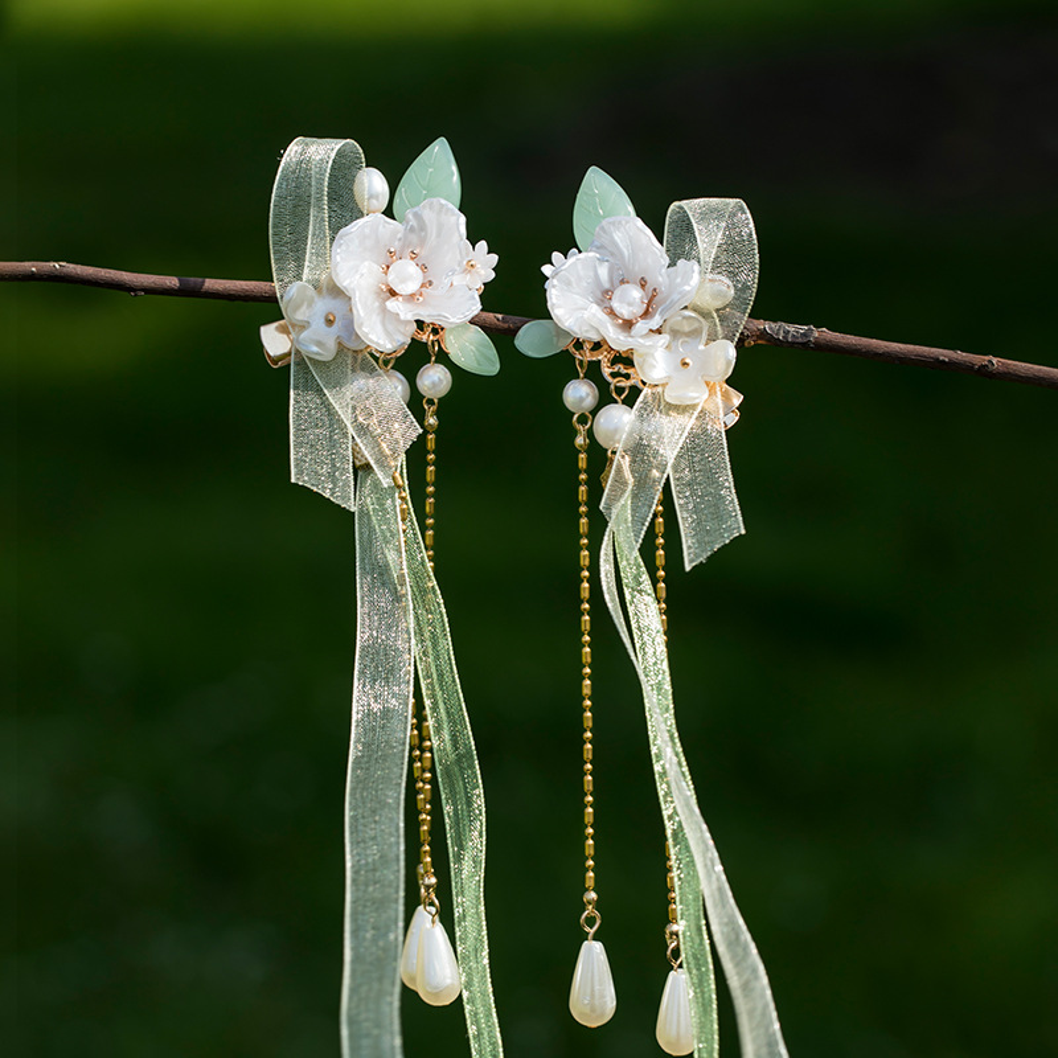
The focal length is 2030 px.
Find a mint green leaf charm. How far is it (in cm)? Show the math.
Position in the image: (429, 179)
Edge pixels: (393, 214), (452, 154)
Size in pixels = √((452 - 393)² + (214 - 154)²) = 84 px
Actual size ≈ 1.4 cm
Distance = focal length · actual size / size in pixels = 2030 · 1.4 / 84 = 33.8 cm
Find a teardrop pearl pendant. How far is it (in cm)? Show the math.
Position in the image: (430, 960)
Edge pixels: (417, 907), (441, 1005)
Size in pixels = √((441 - 417)² + (1005 - 907)²) = 101 px
Actual size ≈ 1.7 cm
Distance = focal length · actual size / size in pixels = 2030 · 1.7 / 101 = 34.2 cm
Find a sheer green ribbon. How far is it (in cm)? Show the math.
Position in the image: (700, 423)
Edge pixels: (684, 564), (721, 199)
Size in pixels = √((721 - 684)² + (564 - 199)²) = 367 px
Actual size ≈ 6.1 cm
Distance = focal length · actual size / size in pixels = 2030 · 6.1 / 367 = 33.7 cm
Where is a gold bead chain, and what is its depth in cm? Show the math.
Position in the image: (585, 679)
Edge pixels: (581, 417), (589, 936)
Size in pixels = √((589 - 581)² + (936 - 417)²) = 519 px
Actual size ≈ 8.8 cm
Distance = focal length · actual size / size in pixels = 2030 · 8.8 / 519 = 34.4 cm
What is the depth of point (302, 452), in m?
0.33
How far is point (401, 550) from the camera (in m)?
0.34
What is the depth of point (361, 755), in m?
0.33
